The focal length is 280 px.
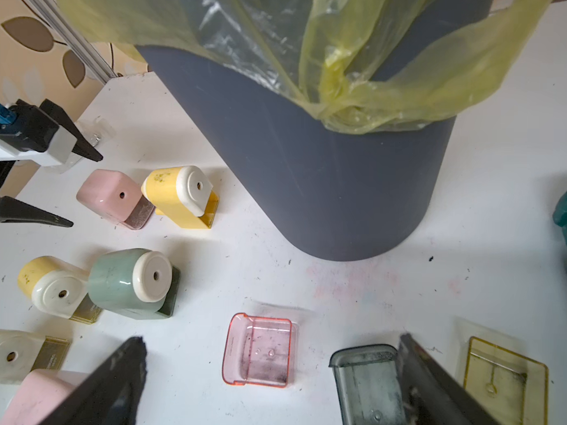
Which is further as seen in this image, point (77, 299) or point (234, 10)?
point (77, 299)

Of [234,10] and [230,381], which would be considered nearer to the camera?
[234,10]

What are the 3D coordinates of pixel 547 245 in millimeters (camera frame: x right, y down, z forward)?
(230, 27, 254)

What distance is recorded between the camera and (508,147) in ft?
1.007

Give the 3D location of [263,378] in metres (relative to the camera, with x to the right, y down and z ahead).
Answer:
(-0.019, 0.147, 0.270)

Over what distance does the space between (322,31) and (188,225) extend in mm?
330

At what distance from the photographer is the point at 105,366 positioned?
0.076 meters

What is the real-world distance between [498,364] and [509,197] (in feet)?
0.483

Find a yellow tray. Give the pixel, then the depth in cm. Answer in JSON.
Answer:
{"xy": [505, 380], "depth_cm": 22.0}

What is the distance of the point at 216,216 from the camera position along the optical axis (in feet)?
1.266

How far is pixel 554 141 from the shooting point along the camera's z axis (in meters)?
0.296

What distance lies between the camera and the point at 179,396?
0.285 metres

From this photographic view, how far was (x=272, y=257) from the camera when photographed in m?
0.329

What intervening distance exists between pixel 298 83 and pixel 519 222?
28.1 centimetres

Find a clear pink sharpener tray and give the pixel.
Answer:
[259,350]

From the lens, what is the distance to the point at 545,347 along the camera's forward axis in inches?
8.79

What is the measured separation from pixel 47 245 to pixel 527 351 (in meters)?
0.654

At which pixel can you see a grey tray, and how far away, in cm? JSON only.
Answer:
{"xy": [365, 393], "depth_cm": 24.1}

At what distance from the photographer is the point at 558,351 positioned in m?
0.220

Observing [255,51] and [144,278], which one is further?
[144,278]
